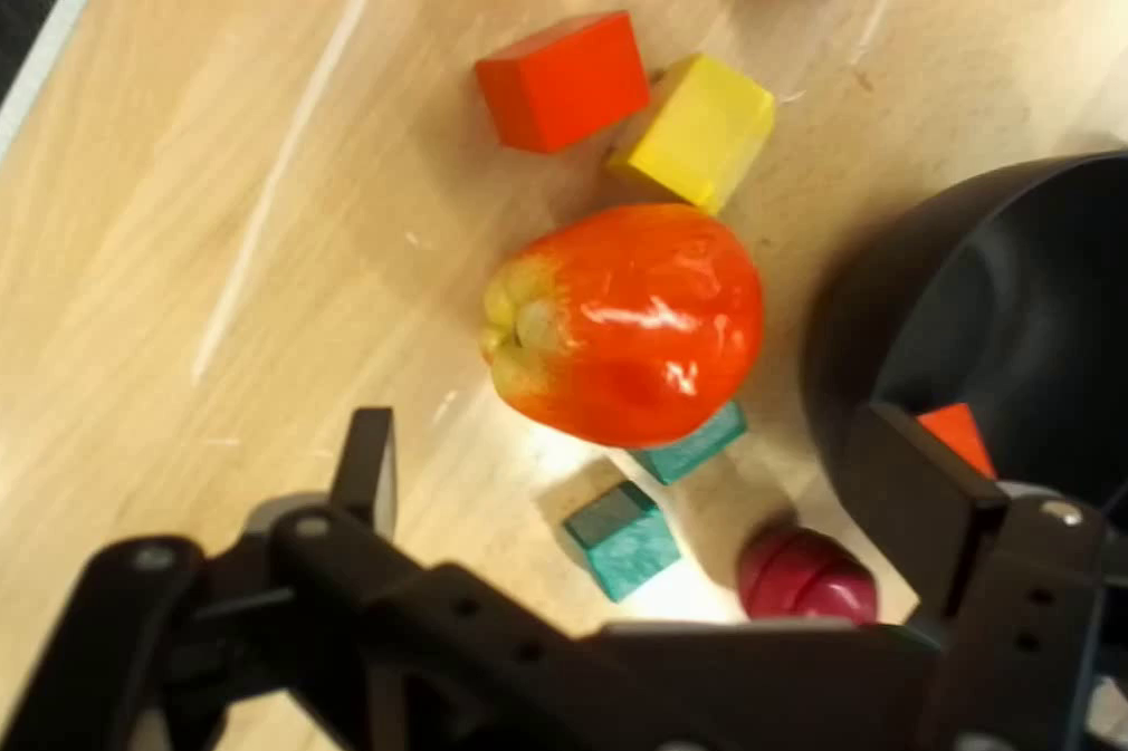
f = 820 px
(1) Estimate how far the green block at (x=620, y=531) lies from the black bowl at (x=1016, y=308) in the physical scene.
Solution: Roughly 0.214 m.
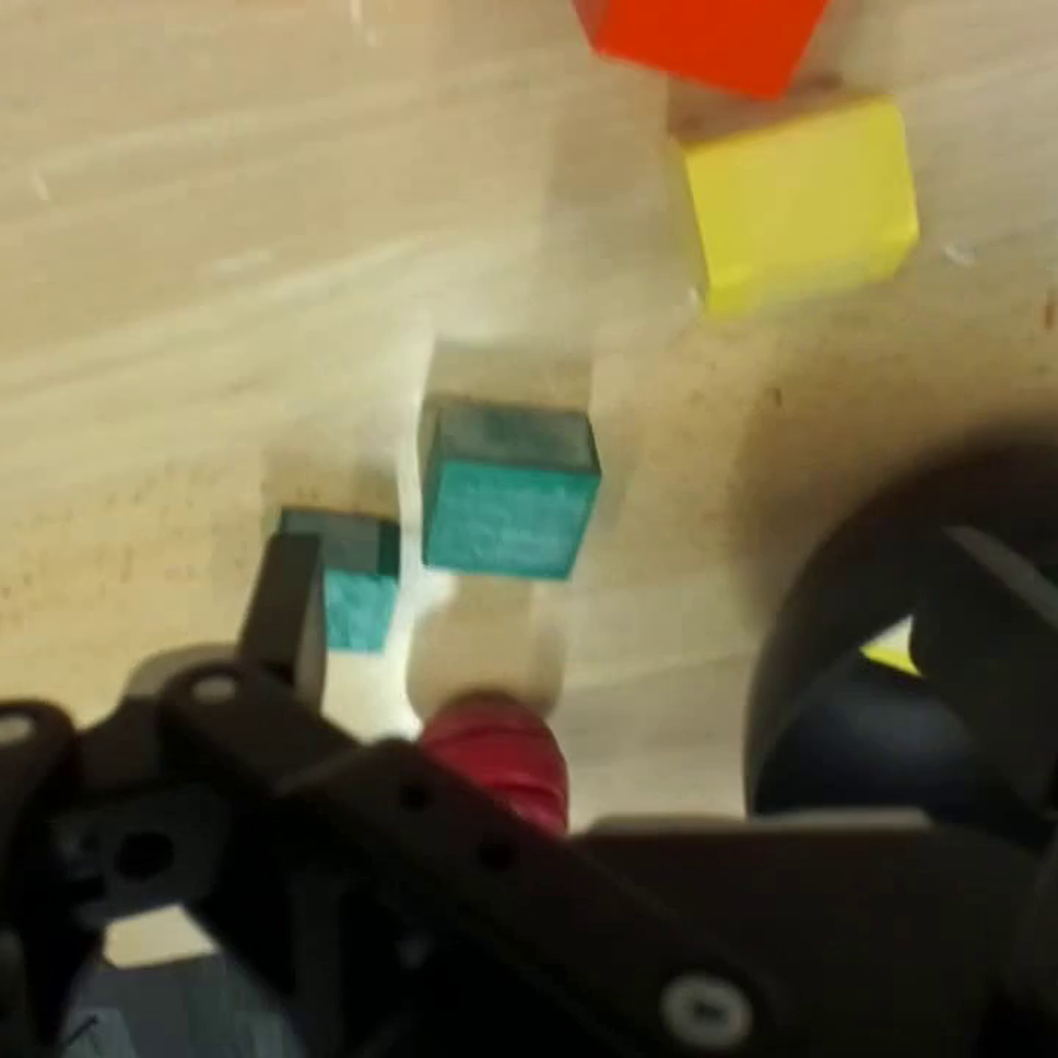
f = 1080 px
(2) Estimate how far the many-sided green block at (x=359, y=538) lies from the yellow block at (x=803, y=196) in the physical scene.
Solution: Roughly 0.145 m.
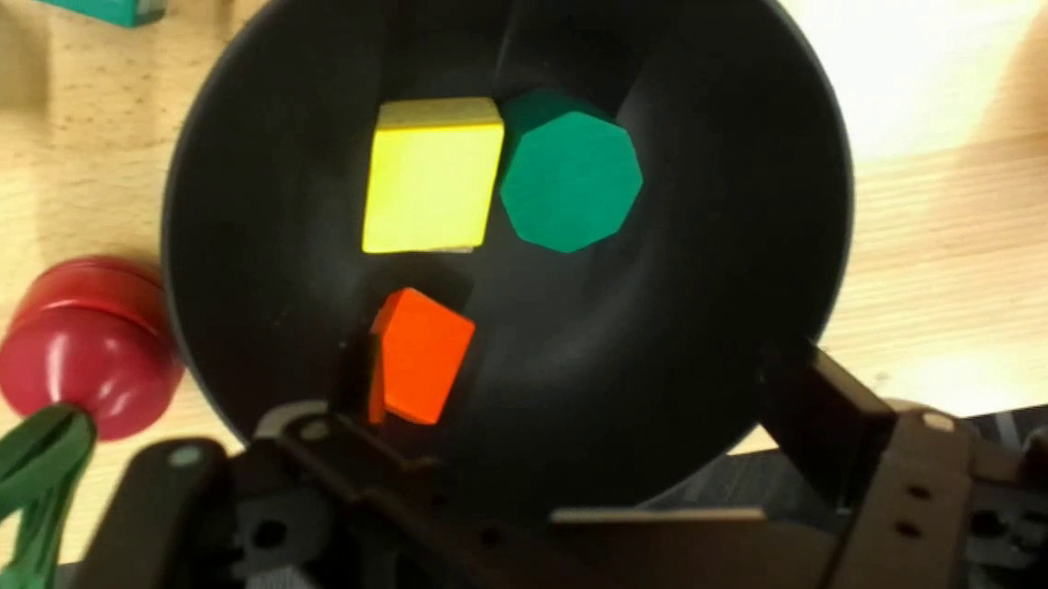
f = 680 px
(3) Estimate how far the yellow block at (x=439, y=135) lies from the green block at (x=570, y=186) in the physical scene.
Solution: Roughly 0.038 m.
